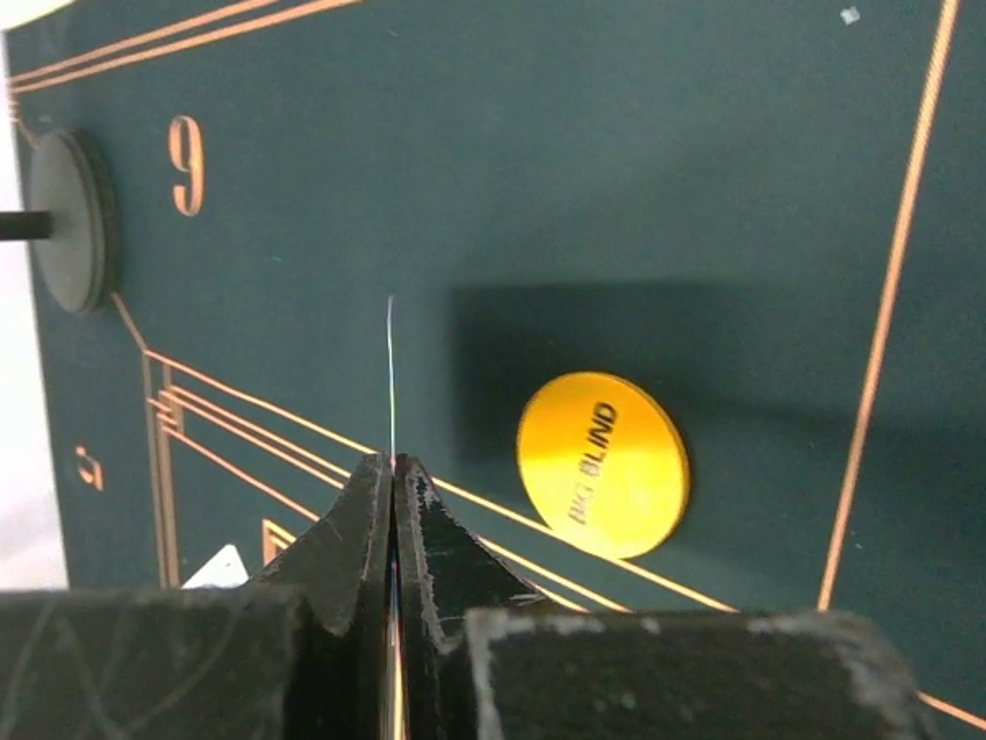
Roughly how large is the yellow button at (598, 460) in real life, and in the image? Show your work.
Actual size ≈ 4.9 cm
Opposite edges: (533, 396), (670, 532)
Size in pixels = √((670 - 533)² + (532 - 396)²) = 193 px
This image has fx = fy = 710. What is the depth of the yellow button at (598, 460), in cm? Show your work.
Depth = focal length × actual size / size in pixels = 710 × 4.9 / 193 = 18.0 cm
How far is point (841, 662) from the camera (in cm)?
3.2
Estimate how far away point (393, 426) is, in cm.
24.6
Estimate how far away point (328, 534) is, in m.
0.098
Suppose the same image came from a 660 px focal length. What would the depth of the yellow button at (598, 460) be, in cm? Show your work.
Depth = focal length × actual size / size in pixels = 660 × 4.9 / 193 = 16.8 cm
